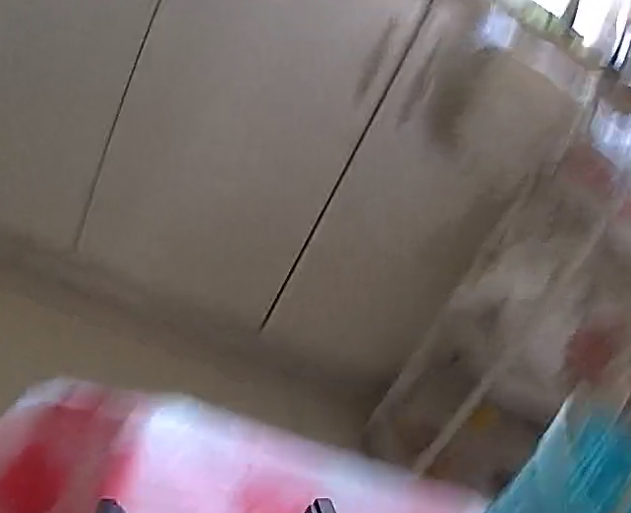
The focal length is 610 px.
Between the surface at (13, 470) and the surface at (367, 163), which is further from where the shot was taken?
surface at (367, 163)
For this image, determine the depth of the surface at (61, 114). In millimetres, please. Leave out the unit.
907
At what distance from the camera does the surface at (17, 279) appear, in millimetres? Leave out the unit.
1016
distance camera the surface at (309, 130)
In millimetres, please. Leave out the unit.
942
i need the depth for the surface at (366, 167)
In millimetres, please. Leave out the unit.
968
